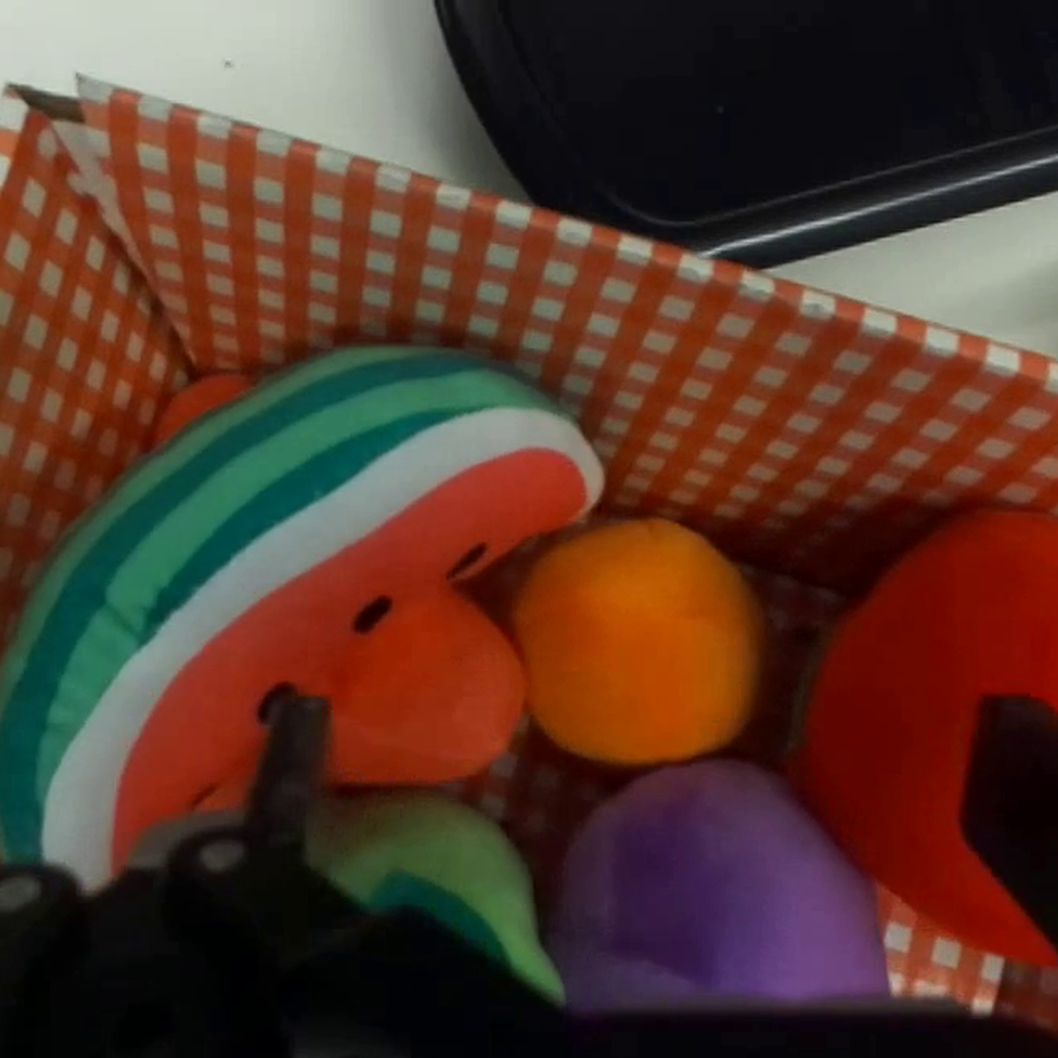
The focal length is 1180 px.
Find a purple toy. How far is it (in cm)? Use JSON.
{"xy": [718, 887], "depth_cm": 21.4}
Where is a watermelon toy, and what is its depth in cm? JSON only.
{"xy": [120, 597], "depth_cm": 17.9}
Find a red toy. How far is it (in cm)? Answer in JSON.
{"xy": [1023, 645], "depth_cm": 19.8}
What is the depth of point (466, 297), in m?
0.217
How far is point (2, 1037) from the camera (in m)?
0.090
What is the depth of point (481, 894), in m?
0.211
